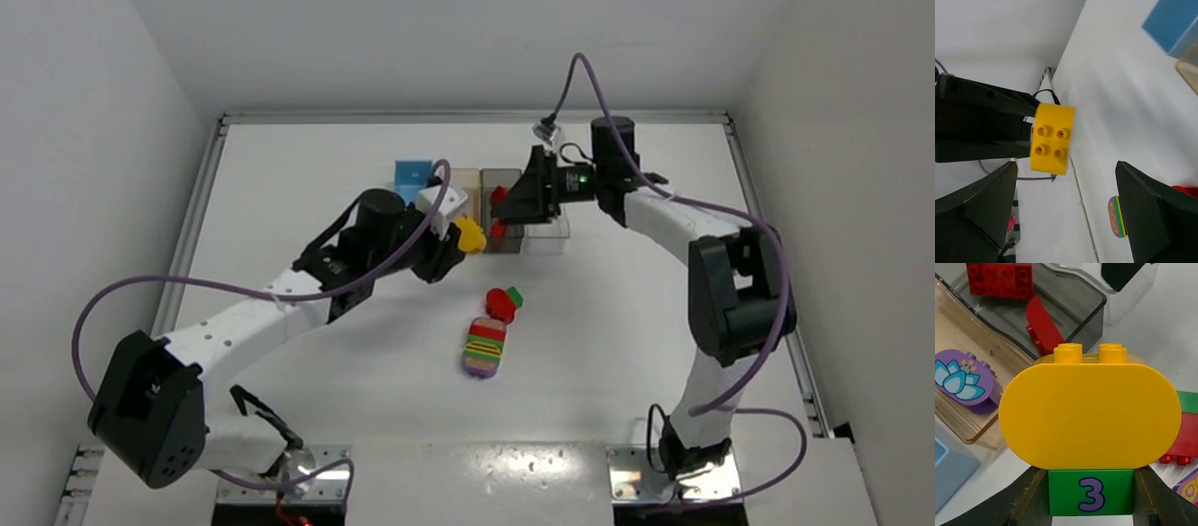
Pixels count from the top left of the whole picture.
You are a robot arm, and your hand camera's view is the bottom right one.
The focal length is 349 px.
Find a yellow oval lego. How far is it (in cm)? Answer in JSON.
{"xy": [1088, 415], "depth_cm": 11.9}
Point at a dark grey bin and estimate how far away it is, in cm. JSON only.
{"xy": [1079, 295], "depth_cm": 32.7}
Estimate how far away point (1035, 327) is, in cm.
31.5
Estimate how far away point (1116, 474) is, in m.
0.127
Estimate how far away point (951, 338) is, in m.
0.346
